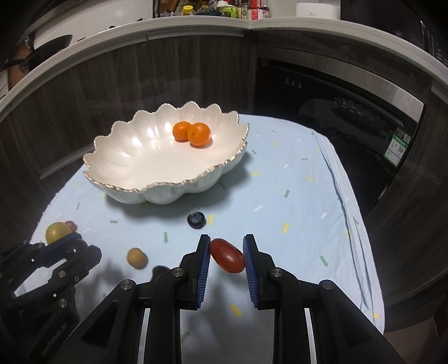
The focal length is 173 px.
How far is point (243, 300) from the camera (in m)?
0.147
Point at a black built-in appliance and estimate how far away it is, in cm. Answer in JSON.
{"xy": [330, 112], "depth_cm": 37.5}
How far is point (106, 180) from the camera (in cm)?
22.6
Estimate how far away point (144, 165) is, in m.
0.289
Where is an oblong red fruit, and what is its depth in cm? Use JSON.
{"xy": [228, 256], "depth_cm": 11.0}
